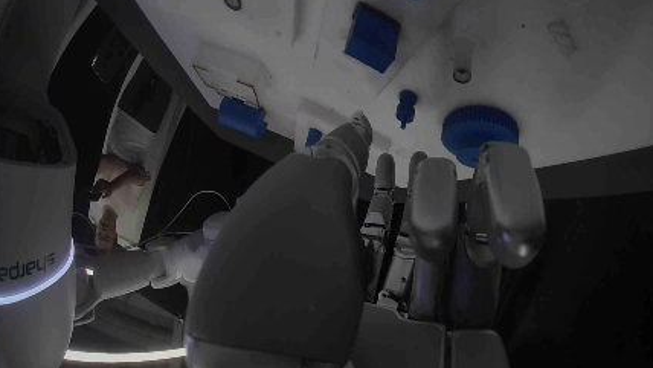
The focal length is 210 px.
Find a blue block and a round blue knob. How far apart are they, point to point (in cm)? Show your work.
Blue block: at (374, 37), depth ~ 7.8 cm
Round blue knob: at (466, 129), depth ~ 11.9 cm
Gap across the image ~ 7.3 cm
Depth gap = 11.9 - 7.8 = 4.1 cm
Total distance = sqrt(gap across the image**2 + depth gap**2) = sqrt(7.3**2 + 4.1**2) = 8.4 cm
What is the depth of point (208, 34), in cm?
13.8
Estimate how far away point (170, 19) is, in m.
0.125
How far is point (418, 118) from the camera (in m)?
0.154
